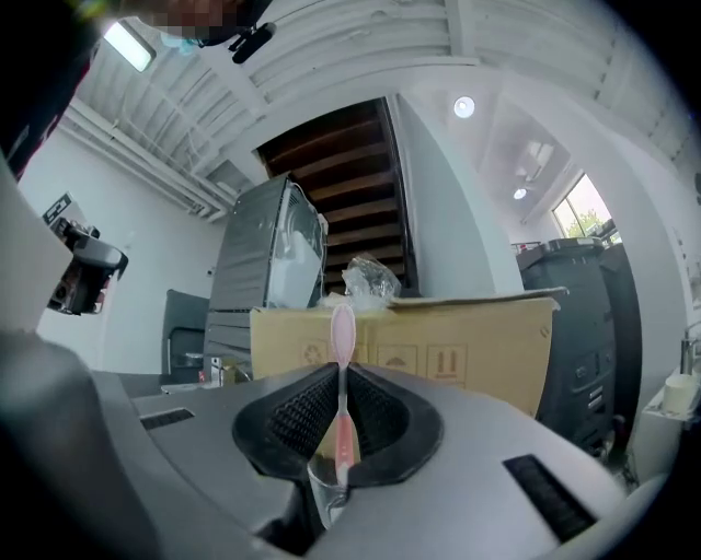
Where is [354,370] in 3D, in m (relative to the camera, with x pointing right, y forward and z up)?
(0.003, 0.097, -0.058)

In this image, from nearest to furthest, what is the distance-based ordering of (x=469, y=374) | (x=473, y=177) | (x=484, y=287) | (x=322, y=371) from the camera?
(x=322, y=371), (x=469, y=374), (x=484, y=287), (x=473, y=177)

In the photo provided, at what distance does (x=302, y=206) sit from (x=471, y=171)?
926 mm

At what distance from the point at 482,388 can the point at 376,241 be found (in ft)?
6.111

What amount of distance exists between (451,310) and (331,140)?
1.736 metres

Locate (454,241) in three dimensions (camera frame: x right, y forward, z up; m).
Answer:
(0.463, 0.652, 0.170)

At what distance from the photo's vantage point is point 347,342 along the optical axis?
0.352 ft

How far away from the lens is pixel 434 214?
2.998 ft

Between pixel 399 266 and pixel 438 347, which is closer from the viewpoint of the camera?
pixel 438 347

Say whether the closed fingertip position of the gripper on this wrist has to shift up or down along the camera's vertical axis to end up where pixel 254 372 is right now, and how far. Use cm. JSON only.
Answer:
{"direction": "down", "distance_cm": 14.2}

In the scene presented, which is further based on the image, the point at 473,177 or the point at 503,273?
the point at 473,177

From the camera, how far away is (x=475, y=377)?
155mm

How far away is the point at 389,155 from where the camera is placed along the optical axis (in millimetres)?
1287

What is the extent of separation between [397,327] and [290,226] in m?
0.851

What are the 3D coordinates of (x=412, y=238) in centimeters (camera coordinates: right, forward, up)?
(77.4, 193.2, 50.0)

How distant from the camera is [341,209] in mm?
1763

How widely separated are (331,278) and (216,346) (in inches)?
70.86

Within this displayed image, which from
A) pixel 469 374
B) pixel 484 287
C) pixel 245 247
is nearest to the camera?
pixel 469 374

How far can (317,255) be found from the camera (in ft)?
3.494

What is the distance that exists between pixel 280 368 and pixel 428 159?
1.112 meters

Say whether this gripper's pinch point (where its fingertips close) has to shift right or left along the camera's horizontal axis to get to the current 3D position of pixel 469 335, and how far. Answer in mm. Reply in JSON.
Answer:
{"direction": "right", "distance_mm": 149}

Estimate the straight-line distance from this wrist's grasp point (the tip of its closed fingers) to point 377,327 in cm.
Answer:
10.9

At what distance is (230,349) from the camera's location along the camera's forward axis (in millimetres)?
661

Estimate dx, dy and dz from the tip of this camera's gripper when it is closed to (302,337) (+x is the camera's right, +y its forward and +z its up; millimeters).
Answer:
(-67, 142, -39)

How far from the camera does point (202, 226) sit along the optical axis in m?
1.841

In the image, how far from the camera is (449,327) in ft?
0.573
